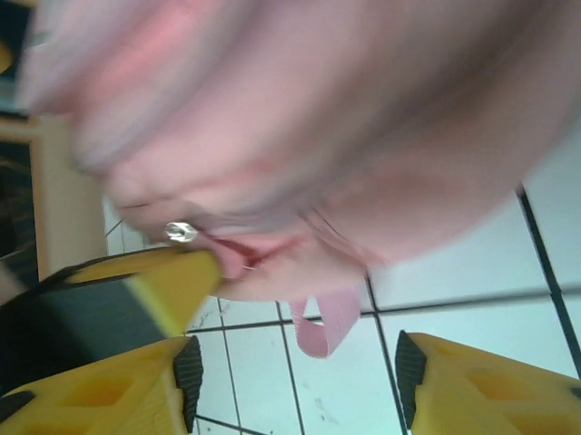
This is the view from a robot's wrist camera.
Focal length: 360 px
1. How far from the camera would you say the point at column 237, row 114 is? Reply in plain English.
Measured from the camera, the point at column 237, row 114 is 5.4 inches away.
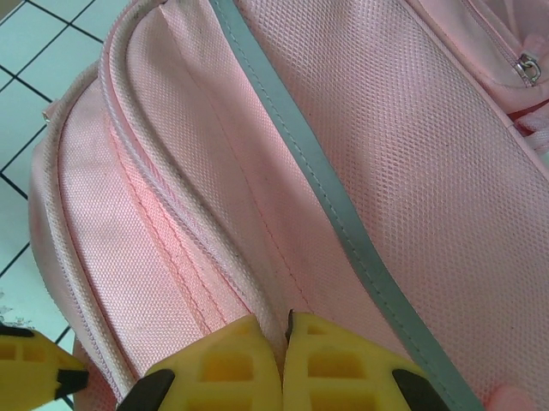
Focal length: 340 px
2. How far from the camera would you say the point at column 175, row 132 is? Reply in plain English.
Measured from the camera, the point at column 175, row 132 is 3.9 inches away.
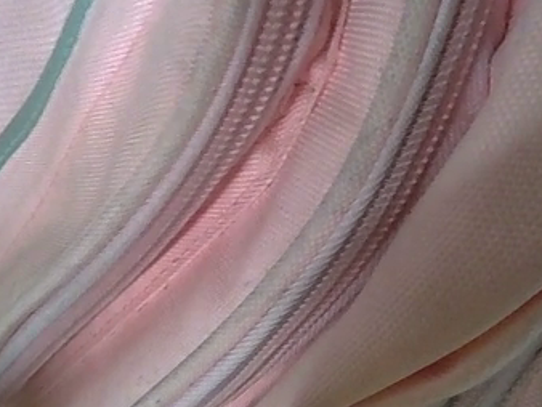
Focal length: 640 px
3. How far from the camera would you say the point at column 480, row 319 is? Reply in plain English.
Measured from the camera, the point at column 480, row 319 is 3.8 inches away.
